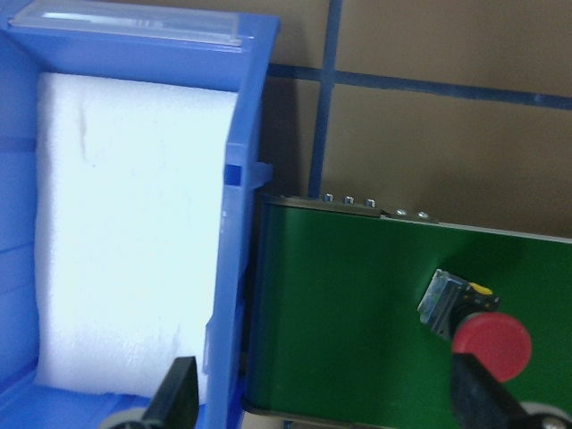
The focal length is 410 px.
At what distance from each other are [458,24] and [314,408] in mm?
309

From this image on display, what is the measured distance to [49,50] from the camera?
292 mm

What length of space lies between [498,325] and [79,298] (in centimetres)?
30.4

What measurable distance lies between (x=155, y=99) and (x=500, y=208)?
0.944 feet

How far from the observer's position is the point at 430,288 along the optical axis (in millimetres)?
278

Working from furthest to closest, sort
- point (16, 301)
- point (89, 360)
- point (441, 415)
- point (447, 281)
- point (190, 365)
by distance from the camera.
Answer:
1. point (89, 360)
2. point (16, 301)
3. point (441, 415)
4. point (447, 281)
5. point (190, 365)

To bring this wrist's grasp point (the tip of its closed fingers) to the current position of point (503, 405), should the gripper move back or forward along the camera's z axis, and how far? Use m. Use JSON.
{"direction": "back", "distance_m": 0.050}

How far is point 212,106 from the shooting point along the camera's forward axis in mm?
312

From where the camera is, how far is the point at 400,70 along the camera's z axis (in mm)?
328

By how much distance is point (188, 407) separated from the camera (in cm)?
13.3

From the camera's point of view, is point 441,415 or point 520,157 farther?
point 520,157

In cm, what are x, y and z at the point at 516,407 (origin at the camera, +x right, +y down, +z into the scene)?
(6.1, 5.2, 11.1)

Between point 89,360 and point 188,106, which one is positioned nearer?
point 188,106

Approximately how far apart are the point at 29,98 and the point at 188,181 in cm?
12.9

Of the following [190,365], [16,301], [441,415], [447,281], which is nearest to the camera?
[190,365]

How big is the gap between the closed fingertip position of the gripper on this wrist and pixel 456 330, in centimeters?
12.5

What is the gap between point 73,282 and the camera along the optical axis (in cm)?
33.2

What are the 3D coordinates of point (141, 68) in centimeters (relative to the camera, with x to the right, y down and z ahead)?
(-10.9, -10.7, 30.3)

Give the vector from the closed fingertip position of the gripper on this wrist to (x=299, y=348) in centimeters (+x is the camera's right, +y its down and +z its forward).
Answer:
(-0.5, 3.5, 12.7)

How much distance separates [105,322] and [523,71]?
38.8cm

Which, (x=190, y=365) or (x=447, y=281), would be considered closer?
(x=190, y=365)

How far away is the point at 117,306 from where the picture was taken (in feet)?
1.092

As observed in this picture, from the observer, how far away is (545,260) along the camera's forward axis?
274 millimetres

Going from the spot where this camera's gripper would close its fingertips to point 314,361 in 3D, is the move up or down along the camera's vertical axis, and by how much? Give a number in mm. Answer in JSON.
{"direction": "down", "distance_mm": 45}

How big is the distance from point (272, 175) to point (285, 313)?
11.2cm

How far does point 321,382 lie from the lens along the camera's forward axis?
29.0cm

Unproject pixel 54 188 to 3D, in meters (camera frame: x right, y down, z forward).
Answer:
(-0.186, -0.020, 0.325)
